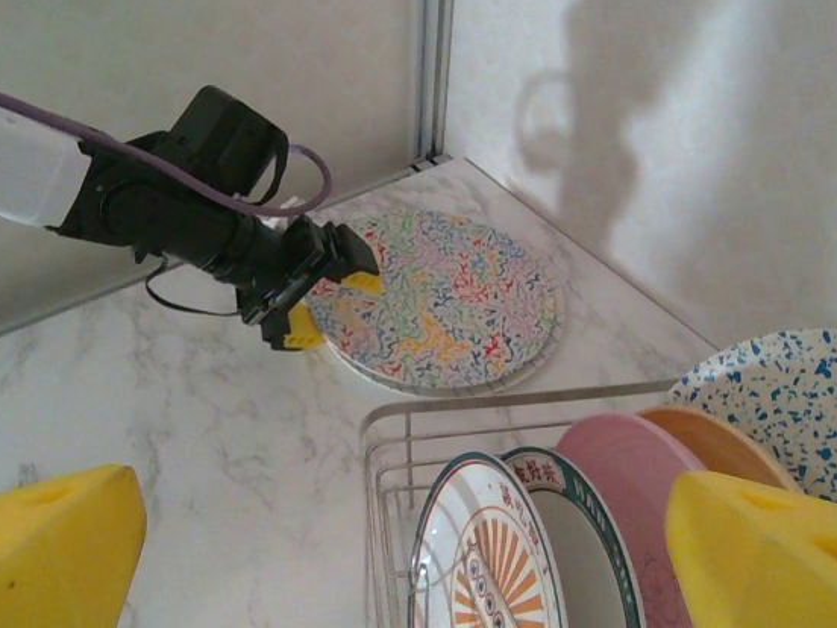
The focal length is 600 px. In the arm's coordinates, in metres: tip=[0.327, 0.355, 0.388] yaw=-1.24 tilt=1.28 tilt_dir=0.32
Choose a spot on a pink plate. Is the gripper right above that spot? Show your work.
Pink plate: at (633, 461)
Spot straight below the gripper: below the picture
Error right in the picture ≈ 0.128 m
Error up in the picture ≈ 0.126 m
Picture right, in the arm's axes = (cos(yaw), sin(yaw)) = (cos(-1.24), sin(-1.24)) = (0.325, -0.946)
Picture up, in the arm's axes = (-sin(yaw), cos(yaw)) = (0.946, 0.325)
Move = error right × picture right + error up × picture up = 0.128 × (0.325, -0.946) + 0.126 × (0.946, 0.325) = (0.161, -0.080) m
Goal = tip + move = (0.327, 0.355) + (0.161, -0.080) = (0.488, 0.275) m
Length of the move = √(0.161² + (-0.080)²) = 0.180 m
Lined up (within 0.02 m)? 0.180 ≥ 0.02, so no
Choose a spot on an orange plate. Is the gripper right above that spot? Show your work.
Orange plate: at (727, 452)
Spot straight below the gripper: below the picture
Error right in the picture ≈ 0.169 m
Error up in the picture ≈ 0.121 m
Picture right, in the arm's axes = (cos(yaw), sin(yaw)) = (cos(-1.24), sin(-1.24)) = (0.325, -0.946)
Picture up, in the arm's axes = (-sin(yaw), cos(yaw)) = (0.946, 0.325)
Move = error right × picture right + error up × picture up = 0.169 × (0.325, -0.946) + 0.121 × (0.946, 0.325) = (0.169, -0.121) m
Goal = tip + move = (0.327, 0.355) + (0.169, -0.121) = (0.496, 0.234) m
Length of the move = √(0.169² + (-0.121)²) = 0.208 m
Lined up (within 0.02 m)? 0.208 ≥ 0.02, so no
